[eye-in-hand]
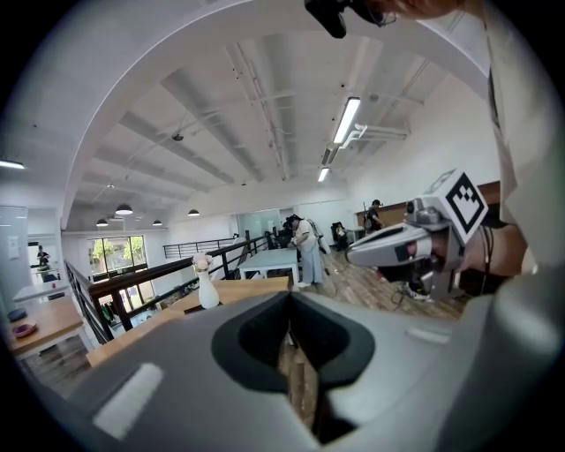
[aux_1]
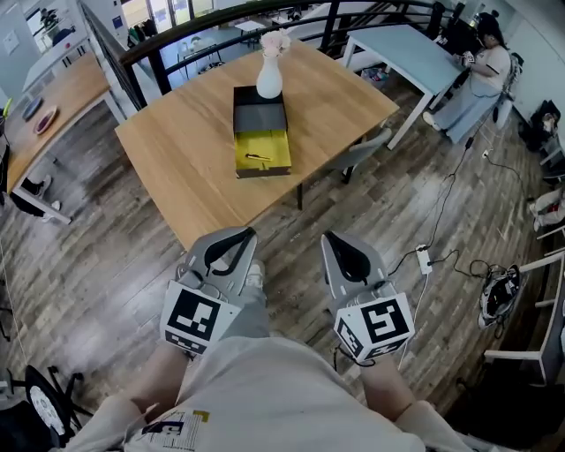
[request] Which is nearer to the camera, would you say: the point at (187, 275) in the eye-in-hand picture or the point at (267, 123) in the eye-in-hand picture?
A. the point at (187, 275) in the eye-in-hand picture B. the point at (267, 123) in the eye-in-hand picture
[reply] B. the point at (267, 123) in the eye-in-hand picture
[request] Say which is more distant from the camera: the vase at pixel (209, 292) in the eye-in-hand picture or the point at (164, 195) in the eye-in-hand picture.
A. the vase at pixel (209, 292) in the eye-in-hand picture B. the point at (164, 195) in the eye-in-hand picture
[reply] B. the point at (164, 195) in the eye-in-hand picture
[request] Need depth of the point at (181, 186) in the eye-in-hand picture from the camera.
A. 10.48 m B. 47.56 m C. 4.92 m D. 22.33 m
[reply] C. 4.92 m
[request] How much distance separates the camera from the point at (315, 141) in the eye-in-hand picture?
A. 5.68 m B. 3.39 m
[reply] B. 3.39 m
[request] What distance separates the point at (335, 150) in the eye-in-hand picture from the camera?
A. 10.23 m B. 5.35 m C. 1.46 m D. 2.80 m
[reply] D. 2.80 m
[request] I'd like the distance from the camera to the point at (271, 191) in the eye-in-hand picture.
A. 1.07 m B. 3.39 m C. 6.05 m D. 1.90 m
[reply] C. 6.05 m
